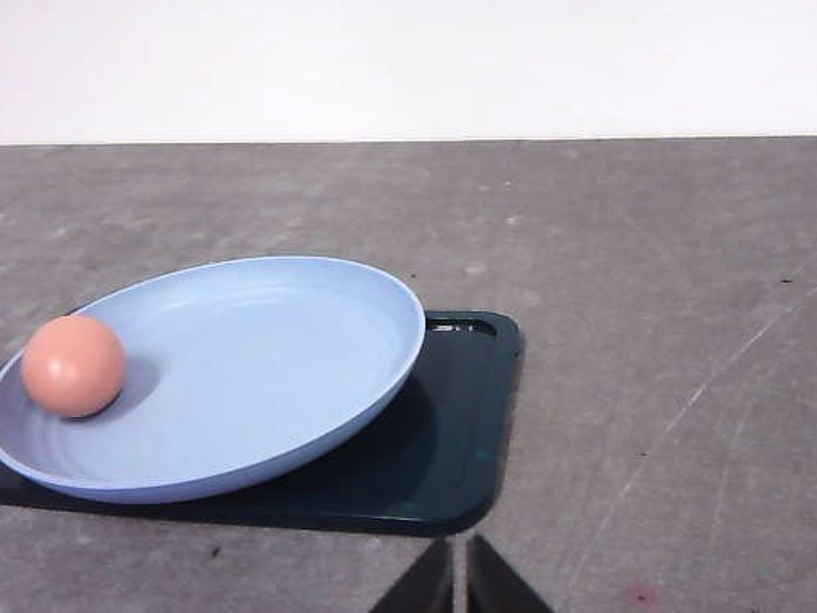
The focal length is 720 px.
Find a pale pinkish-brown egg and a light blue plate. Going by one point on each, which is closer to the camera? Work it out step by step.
Pale pinkish-brown egg: pixel (76, 363), depth ≈ 32.0 cm
Light blue plate: pixel (275, 377), depth ≈ 35.8 cm
Comparison: 32.0 < 35.8
Answer: pale pinkish-brown egg
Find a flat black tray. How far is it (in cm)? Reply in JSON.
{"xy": [443, 466], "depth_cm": 30.4}
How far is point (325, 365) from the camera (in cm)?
36.2
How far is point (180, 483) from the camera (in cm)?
26.4
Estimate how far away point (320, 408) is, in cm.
33.5
